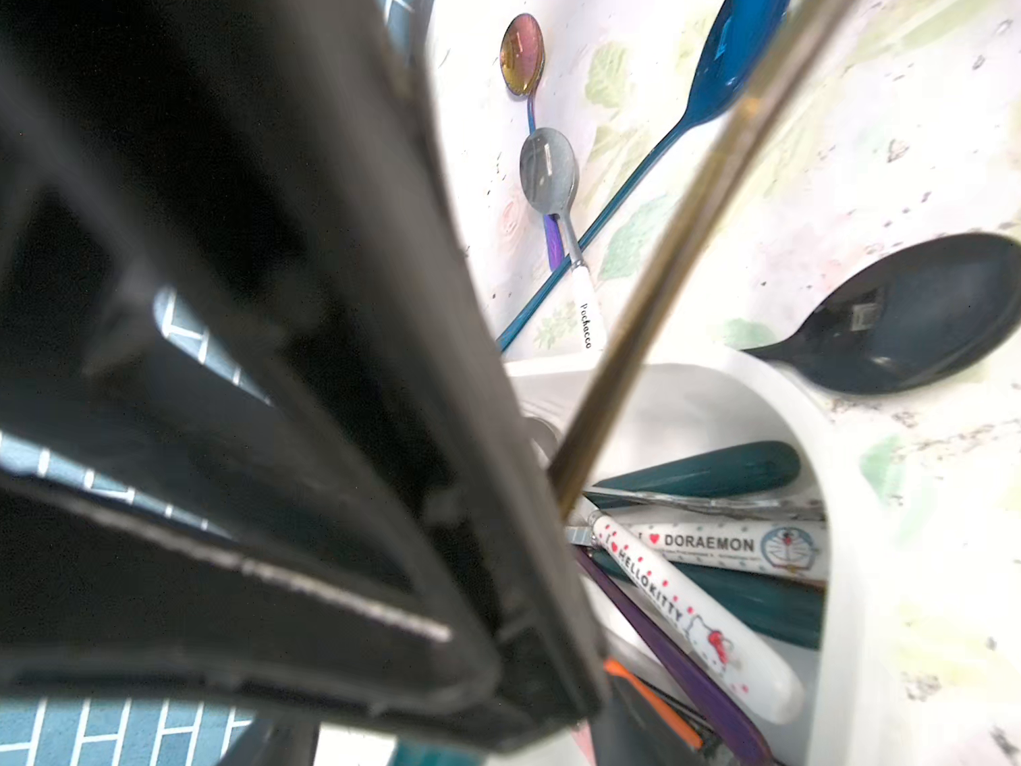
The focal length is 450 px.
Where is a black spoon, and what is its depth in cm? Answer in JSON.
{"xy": [914, 312], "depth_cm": 12.4}
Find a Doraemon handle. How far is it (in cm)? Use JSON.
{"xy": [725, 543], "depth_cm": 14.5}
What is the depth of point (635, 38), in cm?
24.6
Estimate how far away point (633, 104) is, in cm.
23.8
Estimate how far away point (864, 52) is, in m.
0.153
